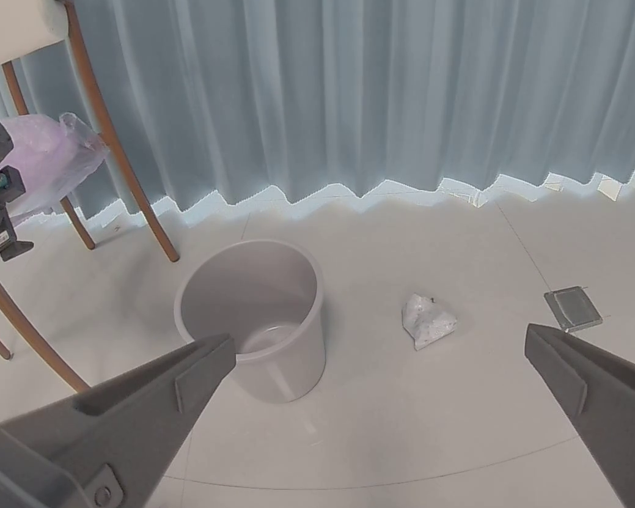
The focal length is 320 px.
Question: Would the spot at pixel 398,422 be more than 400 millimeters from the camera in this shot?
Answer: Yes.

Question: Measure the spot at pixel 398,422 to the spot at pixel 401,283, straight line.
Answer: 305 millimeters.

Question: Along the viewing direction, how far away is the spot at pixel 379,401?
Answer: 547 millimeters.

